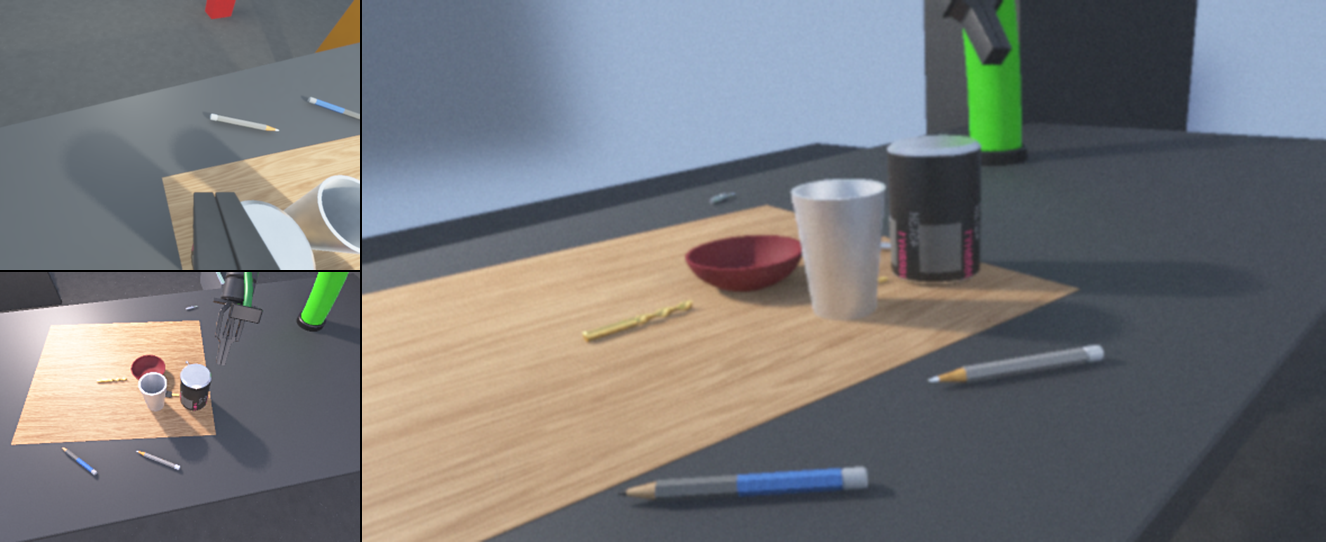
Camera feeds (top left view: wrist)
[INFO] the cup gripper-relative location: 15.9 cm to the right, 8.2 cm down and 12.1 cm forward
[INFO] the pencil at (241, 122) lateral offset relative to the gripper: 8.3 cm to the right
[INFO] the pencil at (241, 122) observed depth: 33.0 cm
